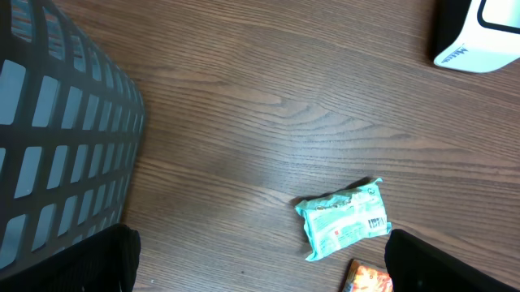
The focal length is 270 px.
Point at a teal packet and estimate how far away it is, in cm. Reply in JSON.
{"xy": [345, 215], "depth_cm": 33.4}
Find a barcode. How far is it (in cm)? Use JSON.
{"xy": [376, 222], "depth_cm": 34.3}
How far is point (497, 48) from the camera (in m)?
0.307
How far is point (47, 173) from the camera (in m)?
0.147
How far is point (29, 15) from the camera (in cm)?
12.0
